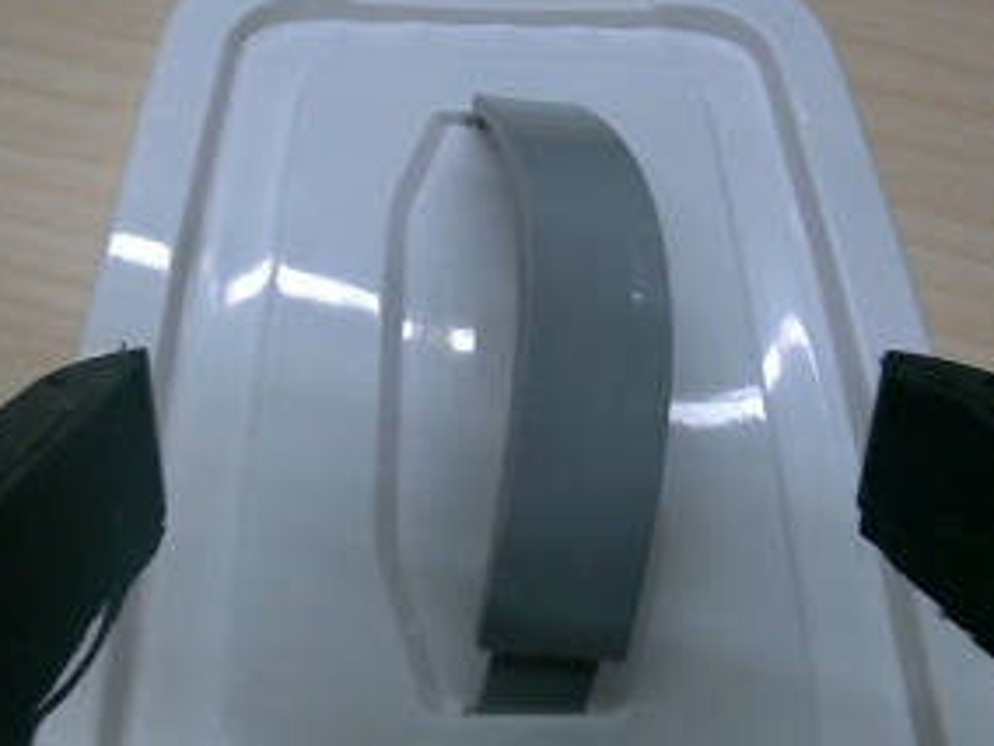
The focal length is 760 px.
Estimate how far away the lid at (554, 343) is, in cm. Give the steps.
True size ≈ 17.4 cm
Edge pixels: (85, 343), (925, 343)
Size in the image = 925 − 85 = 840 px
Distance = focal length × true size / size in the image = 760 × 17.4 / 840 = 15.7 cm
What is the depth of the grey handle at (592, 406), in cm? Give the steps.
True size ≈ 2.4 cm
Edge pixels: (512, 406), (666, 406)
Size in the image = 666 − 512 = 154 px
Distance = focal length × true size / size in the image = 760 × 2.4 / 154 = 11.8 cm
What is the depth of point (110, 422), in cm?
7.5
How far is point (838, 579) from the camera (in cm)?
14.5
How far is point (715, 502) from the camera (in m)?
0.152
